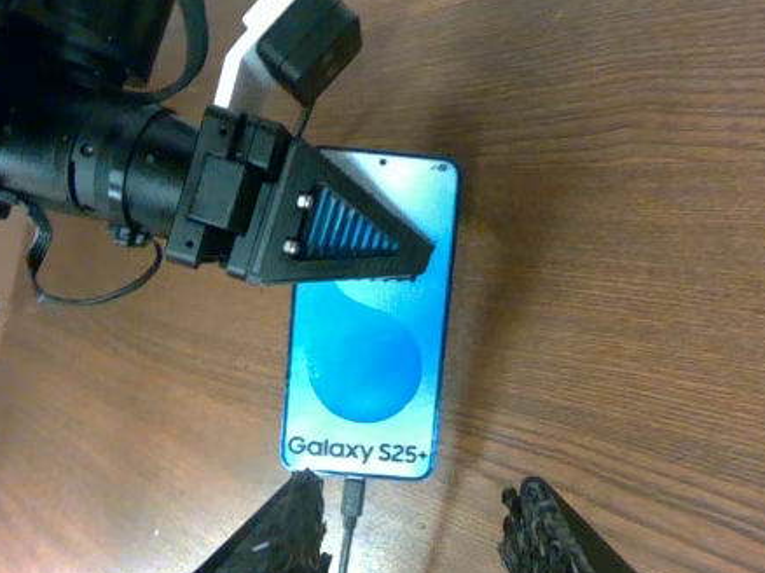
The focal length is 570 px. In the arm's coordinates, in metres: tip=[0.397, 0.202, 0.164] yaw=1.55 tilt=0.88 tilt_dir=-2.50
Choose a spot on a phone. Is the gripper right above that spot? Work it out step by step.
Phone: pixel (360, 427)
Spot straight below the gripper: (680, 457)
Offset right in the image ≈ -0.135 m
Offset up in the image ≈ 0.011 m
Image right, in the arm's axes = (cos(yaw), sin(yaw)) = (cos(1.55), sin(1.55)) = (0.021, 1.000)
Image up, in the arm's axes = (-sin(yaw), cos(yaw)) = (-1.000, 0.021)
Move = offset right * image right + offset up * image up = -0.135 * (0.021, 1.000) + 0.011 * (-1.000, 0.021) = (-0.014, -0.135) m
Goal = tip + move = (0.397, 0.202) + (-0.014, -0.135) = (0.383, 0.067) m
Distance to move = sqrt((-0.014)^2 + (-0.135)^2) = 0.136 m
Lined up (within 0.02 m)? 0.136 >= 0.02, so no
